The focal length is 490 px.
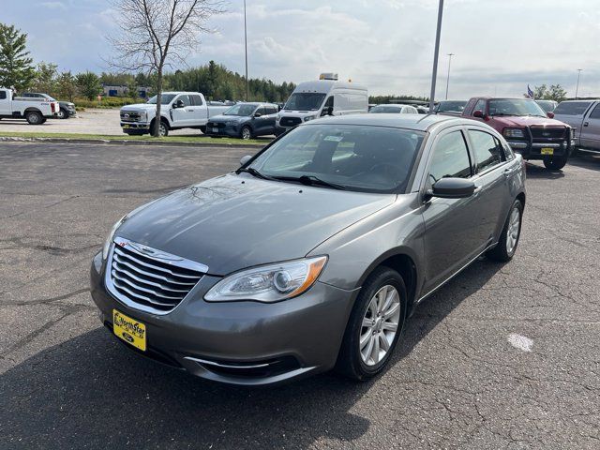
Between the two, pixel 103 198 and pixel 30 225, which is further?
pixel 103 198

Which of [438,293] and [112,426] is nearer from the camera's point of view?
[112,426]

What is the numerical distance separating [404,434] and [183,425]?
47.0 inches

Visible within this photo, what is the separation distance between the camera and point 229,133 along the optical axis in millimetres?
20484

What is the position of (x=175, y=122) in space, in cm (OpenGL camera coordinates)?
(-532, 440, -2108)

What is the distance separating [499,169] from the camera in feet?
16.4

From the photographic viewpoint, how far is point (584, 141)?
15867mm

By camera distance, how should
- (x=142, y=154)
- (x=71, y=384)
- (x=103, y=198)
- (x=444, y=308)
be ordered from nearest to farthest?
(x=71, y=384) → (x=444, y=308) → (x=103, y=198) → (x=142, y=154)

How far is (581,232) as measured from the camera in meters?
6.96

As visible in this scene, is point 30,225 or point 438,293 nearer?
point 438,293

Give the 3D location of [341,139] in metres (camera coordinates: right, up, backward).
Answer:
(0.35, 0.73, -4.18)

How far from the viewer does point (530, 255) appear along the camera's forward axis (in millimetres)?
5812

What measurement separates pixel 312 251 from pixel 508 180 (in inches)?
127

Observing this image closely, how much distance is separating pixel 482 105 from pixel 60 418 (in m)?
13.7

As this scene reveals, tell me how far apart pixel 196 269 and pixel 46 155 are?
12565 mm

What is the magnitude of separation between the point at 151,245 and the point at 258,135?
1876cm

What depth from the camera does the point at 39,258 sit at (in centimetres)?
524

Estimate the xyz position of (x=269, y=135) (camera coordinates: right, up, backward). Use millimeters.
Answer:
(-1401, 4116, -22625)

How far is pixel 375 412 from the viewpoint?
283 centimetres

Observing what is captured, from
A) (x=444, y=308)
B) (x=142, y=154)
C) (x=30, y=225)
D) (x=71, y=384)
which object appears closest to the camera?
(x=71, y=384)

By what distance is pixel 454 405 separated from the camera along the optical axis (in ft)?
9.55

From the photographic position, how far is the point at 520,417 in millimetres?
2805

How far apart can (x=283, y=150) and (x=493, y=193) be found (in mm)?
2038
